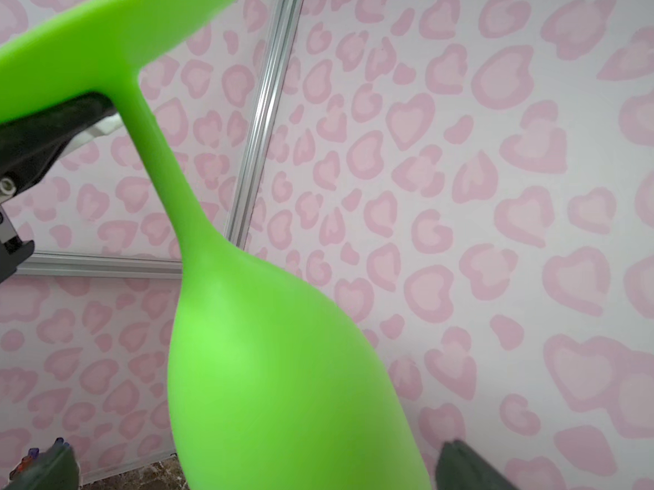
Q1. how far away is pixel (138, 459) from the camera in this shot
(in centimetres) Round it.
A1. 73 centimetres

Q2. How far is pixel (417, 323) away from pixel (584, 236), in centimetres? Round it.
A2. 20 centimetres

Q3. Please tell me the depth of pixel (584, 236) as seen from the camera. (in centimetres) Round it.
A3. 45 centimetres

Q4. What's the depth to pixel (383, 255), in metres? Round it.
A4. 0.59 metres

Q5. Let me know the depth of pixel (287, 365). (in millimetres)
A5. 91 millimetres

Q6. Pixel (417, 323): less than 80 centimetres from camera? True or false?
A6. true

